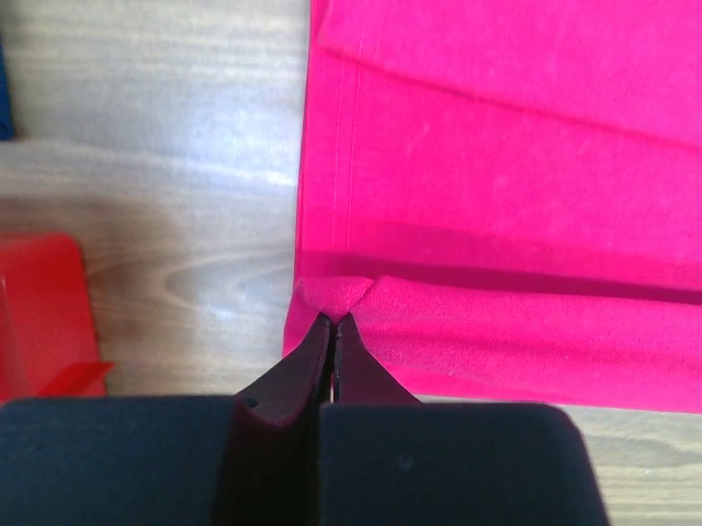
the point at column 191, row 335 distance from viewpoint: 7.9 inches
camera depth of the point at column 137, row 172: 7.1 inches
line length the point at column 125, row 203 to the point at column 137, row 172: 0.6 inches
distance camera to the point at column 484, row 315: 6.8 inches
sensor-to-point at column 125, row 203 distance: 7.2 inches
